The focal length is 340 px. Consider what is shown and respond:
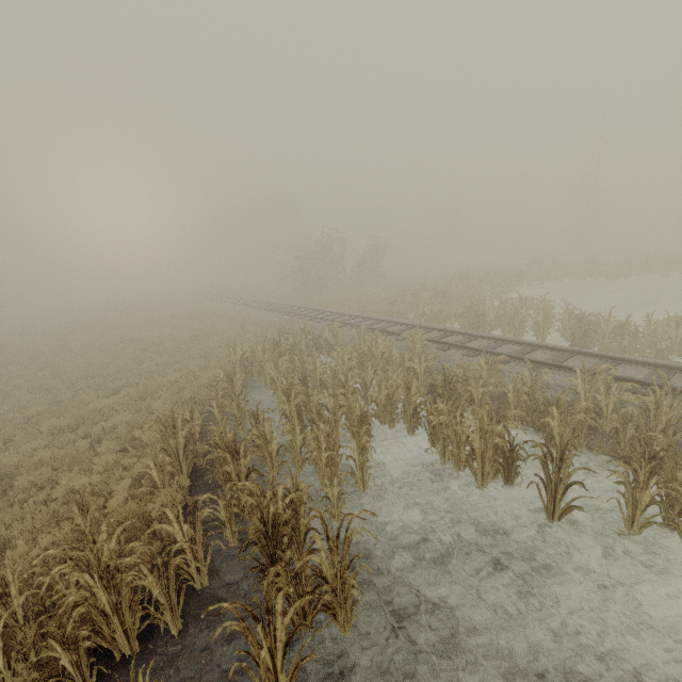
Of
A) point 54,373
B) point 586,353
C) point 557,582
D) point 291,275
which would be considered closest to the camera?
point 557,582

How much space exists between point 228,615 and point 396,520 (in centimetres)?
316

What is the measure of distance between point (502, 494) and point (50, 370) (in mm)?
23243

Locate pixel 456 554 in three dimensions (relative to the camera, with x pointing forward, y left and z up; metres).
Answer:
(5.69, -1.93, -3.57)

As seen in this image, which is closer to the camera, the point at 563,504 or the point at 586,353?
the point at 563,504

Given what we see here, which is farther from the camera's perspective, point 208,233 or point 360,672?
point 208,233

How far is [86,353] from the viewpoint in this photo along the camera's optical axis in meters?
22.1

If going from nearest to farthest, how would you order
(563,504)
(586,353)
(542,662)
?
(542,662)
(563,504)
(586,353)

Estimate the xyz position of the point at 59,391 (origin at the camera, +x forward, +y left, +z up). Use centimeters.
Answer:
(1514, 1251, -225)

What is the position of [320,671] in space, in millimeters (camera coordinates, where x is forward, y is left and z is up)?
(4281, 261, -4154)

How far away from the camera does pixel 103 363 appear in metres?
19.3

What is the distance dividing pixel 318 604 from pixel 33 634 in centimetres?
392

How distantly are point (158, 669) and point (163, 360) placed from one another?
1497 cm

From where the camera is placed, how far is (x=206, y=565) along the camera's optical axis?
5418 millimetres

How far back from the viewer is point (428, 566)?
5.53m

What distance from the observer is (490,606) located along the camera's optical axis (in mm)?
4848

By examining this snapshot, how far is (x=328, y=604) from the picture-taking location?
456 centimetres

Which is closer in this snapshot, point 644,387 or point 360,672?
point 360,672

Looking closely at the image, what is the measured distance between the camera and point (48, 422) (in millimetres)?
11023

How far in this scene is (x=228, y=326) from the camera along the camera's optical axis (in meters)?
25.4
